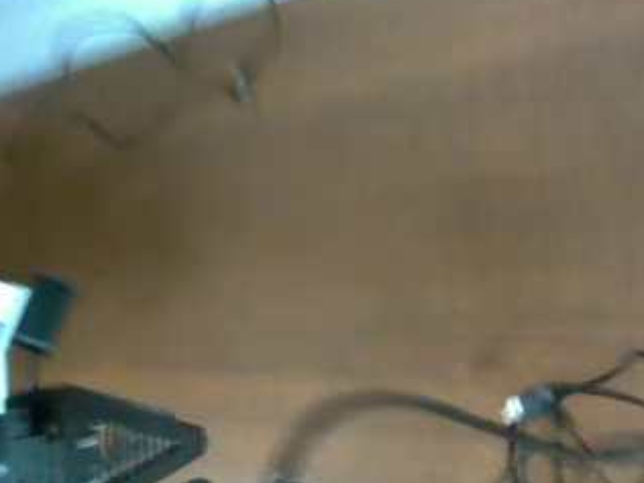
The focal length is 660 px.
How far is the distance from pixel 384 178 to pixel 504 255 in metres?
0.134

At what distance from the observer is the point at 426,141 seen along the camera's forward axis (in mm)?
613

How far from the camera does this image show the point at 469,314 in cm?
55.1

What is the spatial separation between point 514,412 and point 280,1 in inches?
19.61

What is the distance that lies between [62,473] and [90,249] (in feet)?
1.733

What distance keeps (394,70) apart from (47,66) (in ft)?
1.769

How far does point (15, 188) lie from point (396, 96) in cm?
55.6

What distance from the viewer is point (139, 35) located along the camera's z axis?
2.770ft

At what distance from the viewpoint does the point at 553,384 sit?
508 millimetres

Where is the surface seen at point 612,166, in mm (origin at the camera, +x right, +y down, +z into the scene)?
(221, -57, 534)

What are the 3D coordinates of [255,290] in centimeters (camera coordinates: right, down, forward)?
(-6.7, 4.9, 65.5)

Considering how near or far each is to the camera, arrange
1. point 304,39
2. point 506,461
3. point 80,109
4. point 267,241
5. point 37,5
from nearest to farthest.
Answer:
point 506,461 < point 267,241 < point 304,39 < point 37,5 < point 80,109

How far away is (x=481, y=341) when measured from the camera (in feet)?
1.776

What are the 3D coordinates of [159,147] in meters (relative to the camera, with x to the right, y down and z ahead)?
(-0.192, -0.111, 0.773)

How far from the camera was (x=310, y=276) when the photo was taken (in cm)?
63.0

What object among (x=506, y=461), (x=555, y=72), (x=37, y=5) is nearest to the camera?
(x=506, y=461)

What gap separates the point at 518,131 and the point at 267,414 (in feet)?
1.090

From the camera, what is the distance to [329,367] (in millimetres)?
596

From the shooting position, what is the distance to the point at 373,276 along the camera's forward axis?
60.1 centimetres

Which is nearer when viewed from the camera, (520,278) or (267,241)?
(520,278)

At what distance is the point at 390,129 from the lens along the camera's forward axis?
0.635 metres

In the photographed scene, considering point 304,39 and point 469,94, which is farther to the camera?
point 304,39

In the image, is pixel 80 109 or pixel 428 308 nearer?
pixel 428 308
